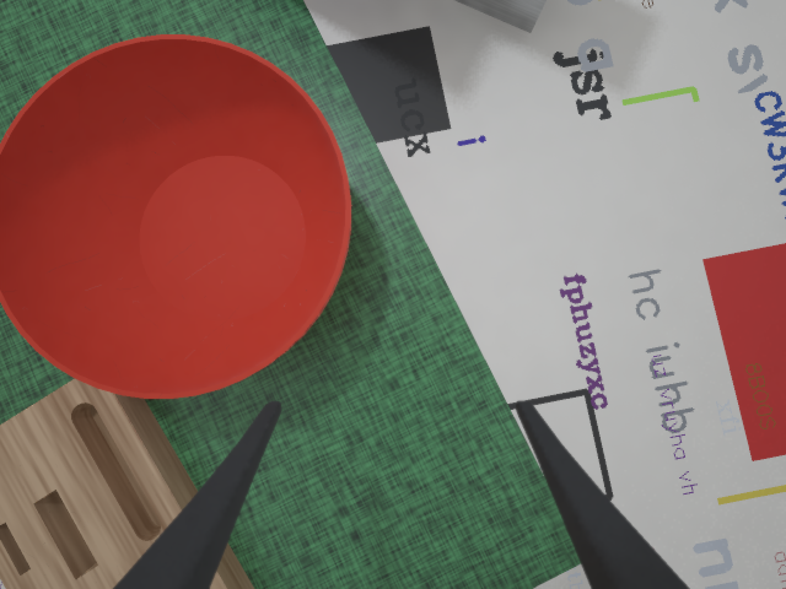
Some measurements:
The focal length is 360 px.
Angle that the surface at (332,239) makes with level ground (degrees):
55°
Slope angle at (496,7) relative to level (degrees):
90°
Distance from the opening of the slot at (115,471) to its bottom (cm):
1.2 cm
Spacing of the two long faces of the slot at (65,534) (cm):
1.3 cm
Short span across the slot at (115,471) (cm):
1.4 cm
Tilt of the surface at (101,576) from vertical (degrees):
90°
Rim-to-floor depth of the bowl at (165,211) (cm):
5.0 cm
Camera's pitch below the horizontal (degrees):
87°
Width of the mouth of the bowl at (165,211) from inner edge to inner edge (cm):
15.4 cm
